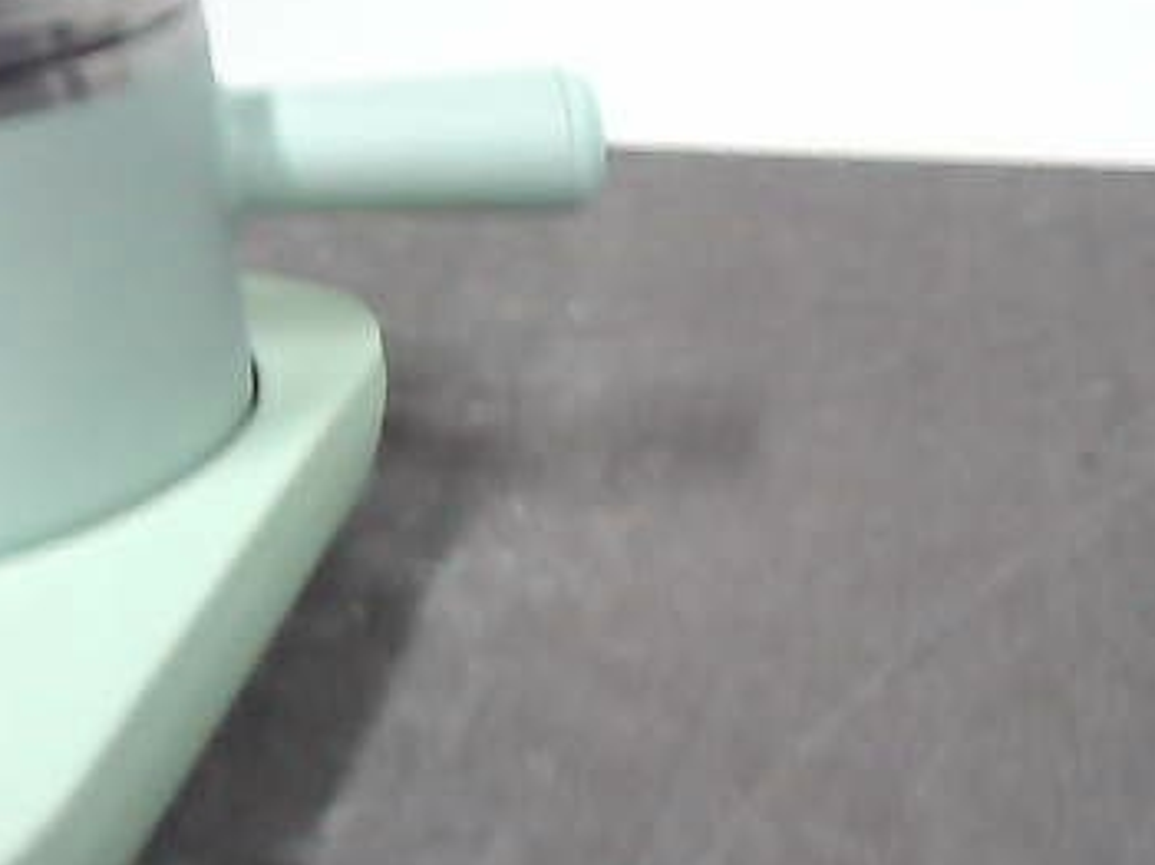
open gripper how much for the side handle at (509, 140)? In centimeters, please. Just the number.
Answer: 2.7
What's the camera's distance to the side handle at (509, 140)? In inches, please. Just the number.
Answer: 13.0
